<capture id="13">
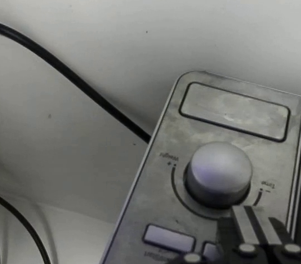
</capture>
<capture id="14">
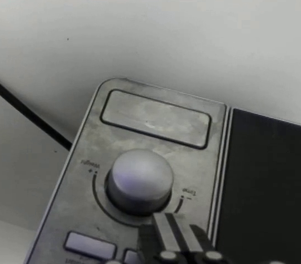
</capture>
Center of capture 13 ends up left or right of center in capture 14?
left
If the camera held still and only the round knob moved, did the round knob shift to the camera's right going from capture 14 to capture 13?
yes
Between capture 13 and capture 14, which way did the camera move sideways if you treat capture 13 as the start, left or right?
right
